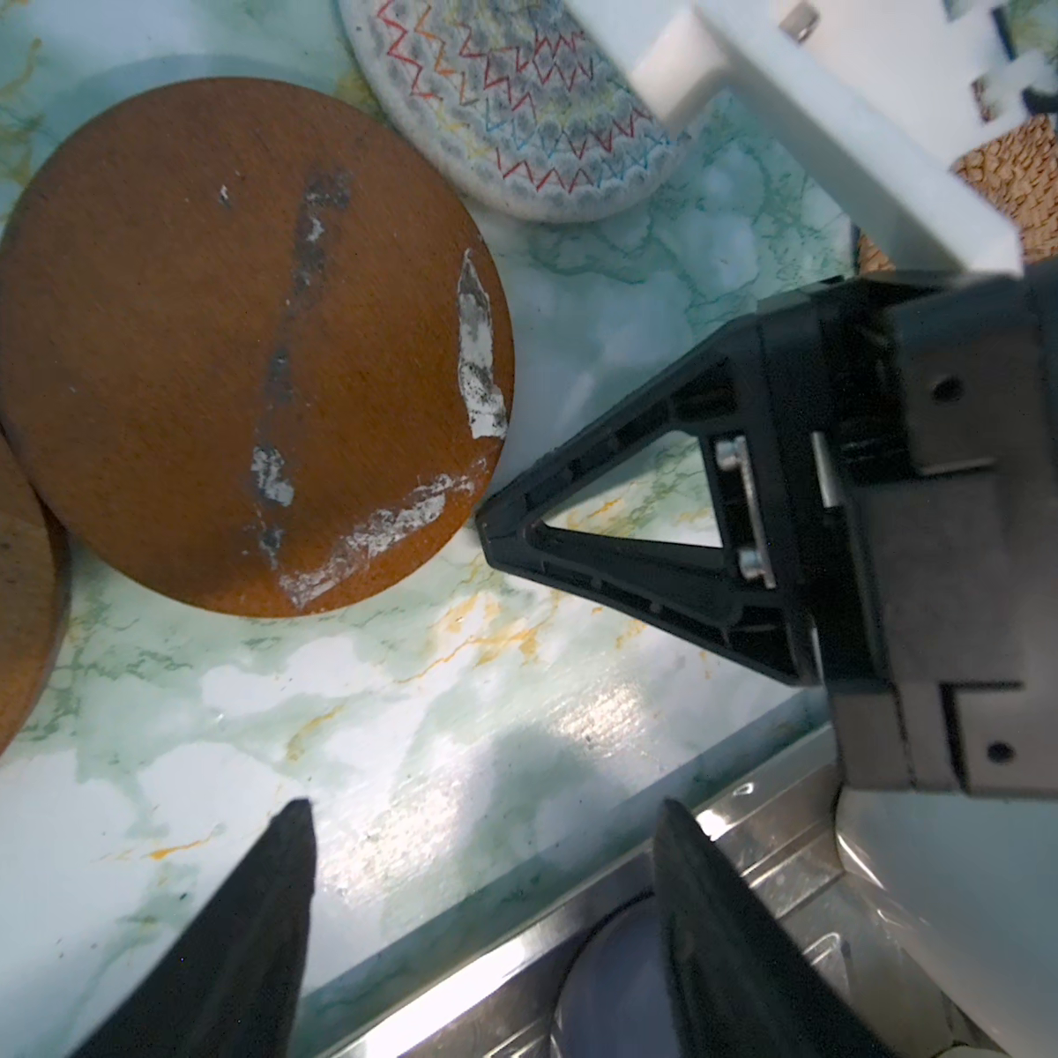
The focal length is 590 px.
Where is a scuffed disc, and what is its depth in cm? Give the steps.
Position in the image: (248, 350)
Edge pixels: (42, 492), (460, 201)
Size in pixels = sqrt((460 - 42)^2 + (492 - 201)^2) = 509 px
Actual size: about 10.8 cm
Depth = focal length * actual size / size in pixels = 590 * 10.8 / 509 = 12.5 cm
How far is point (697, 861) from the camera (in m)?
0.08
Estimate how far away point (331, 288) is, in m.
0.13
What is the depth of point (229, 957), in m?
0.07
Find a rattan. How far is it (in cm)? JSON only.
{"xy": [1019, 182], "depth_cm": 21.4}
